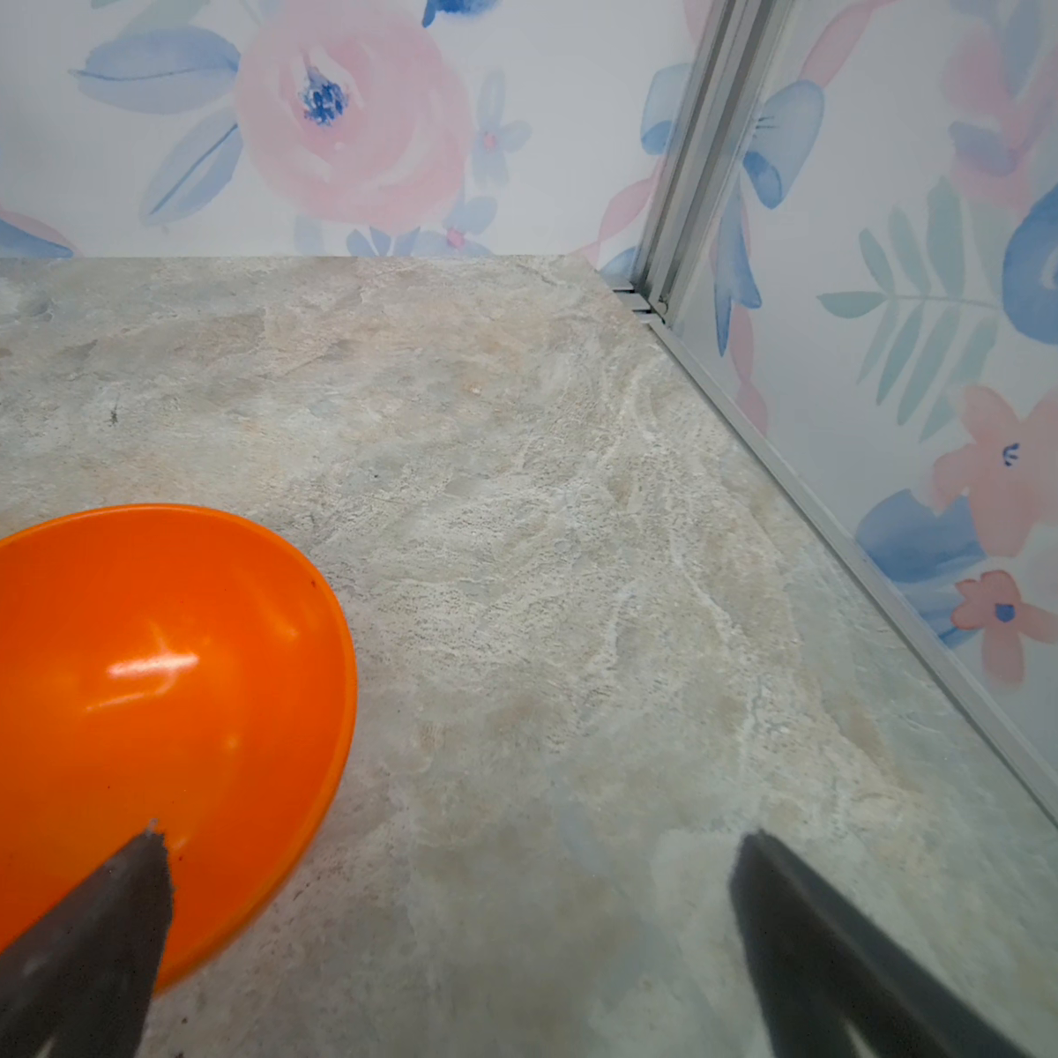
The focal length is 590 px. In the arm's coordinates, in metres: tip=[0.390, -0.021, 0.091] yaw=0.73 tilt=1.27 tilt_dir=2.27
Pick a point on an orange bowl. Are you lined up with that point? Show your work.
Orange bowl: at (46, 751)
Going straight down, the gripper lands at: (431, 988)
Error right in the image: about -0.103 m
Error up in the image: about 0.038 m
Image right, in the arm's axes = (cos(yaw), sin(yaw)) = (cos(0.73), sin(0.73)) = (0.745, 0.667)
Image up, in the arm's axes = (-sin(yaw), cos(yaw)) = (-0.667, 0.745)
Move = error right * image right + error up * image up = -0.103 * (0.745, 0.667) + 0.038 * (-0.667, 0.745) = (-0.102, -0.040) m
New position = tip + move = (0.390, -0.021) + (-0.102, -0.040) = (0.288, -0.061) m
Length of the move = sqrt((-0.102)^2 + (-0.040)^2) = 0.110 m
Lined up (within 0.02 m)? 0.110 >= 0.02, so no
